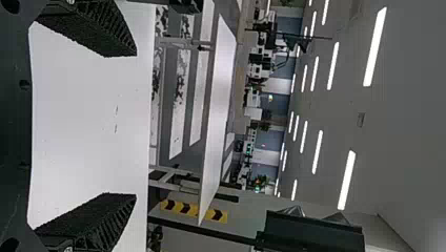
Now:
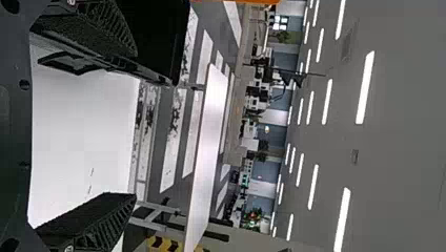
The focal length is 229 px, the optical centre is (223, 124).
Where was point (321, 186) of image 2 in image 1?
[325, 151]
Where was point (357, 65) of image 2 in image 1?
[366, 25]
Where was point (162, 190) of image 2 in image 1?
[171, 156]
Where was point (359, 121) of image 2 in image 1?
[366, 83]
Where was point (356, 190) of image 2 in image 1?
[361, 152]
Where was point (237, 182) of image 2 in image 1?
[241, 151]
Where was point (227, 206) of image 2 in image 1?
[233, 174]
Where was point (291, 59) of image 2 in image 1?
[295, 23]
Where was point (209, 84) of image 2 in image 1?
[219, 39]
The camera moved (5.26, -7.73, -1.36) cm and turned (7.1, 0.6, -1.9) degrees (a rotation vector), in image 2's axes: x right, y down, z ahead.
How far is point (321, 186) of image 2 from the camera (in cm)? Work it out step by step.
Match in image 1: (325, 151)
Lens distortion: small
Corrected for the turn = (325, 151) rotated by (-7.1, -0.6, 1.9) degrees = (323, 184)
Disparity in x = 323 - 321 = 2 px, too small to triangulate
Estimated depth ≈ 568.8 cm
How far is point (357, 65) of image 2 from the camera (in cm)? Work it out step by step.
Match in image 1: (366, 25)
Lens distortion: small
Corrected for the turn = (366, 25) rotated by (-7.1, -0.6, 1.9) degrees = (359, 62)
Disparity in y = 62 - 65 = -3 px, too small to triangulate
Estimated depth ≈ 460.9 cm
